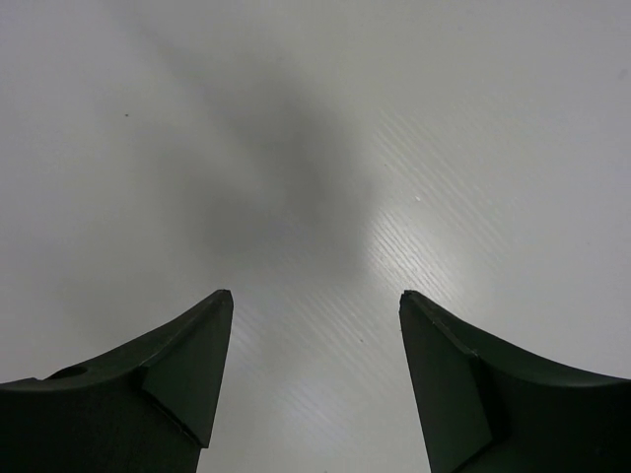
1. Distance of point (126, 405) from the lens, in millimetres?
68
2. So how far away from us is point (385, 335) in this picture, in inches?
10.1
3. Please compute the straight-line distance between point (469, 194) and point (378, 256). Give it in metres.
0.069
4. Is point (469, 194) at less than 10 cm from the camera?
no
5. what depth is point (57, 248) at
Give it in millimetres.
245
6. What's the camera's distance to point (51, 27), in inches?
8.8
